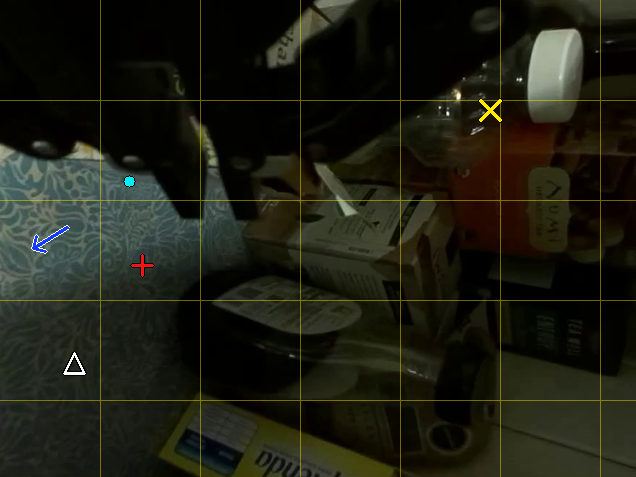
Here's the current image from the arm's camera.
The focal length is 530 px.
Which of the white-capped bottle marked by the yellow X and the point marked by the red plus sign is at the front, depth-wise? The white-capped bottle marked by the yellow X
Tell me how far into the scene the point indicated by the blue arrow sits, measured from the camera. 10.0 in
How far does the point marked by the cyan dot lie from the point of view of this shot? 11.5 in
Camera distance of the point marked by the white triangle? 11.0 in
